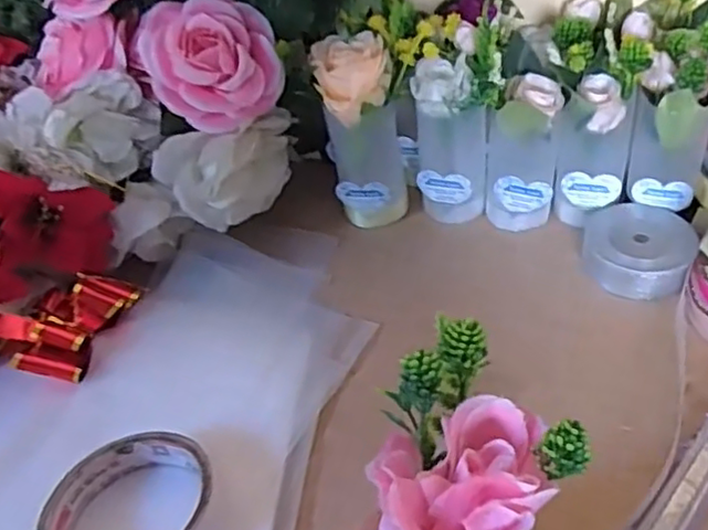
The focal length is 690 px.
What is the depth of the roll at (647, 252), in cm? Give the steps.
Edge pixels: (581, 251), (697, 251)
Real size ≈ 8.8 cm
Apparent size = 697 − 581 = 116 px
Distance from the camera = focal length × real size / apparent size = 690 × 8.8 / 116 = 52.3 cm
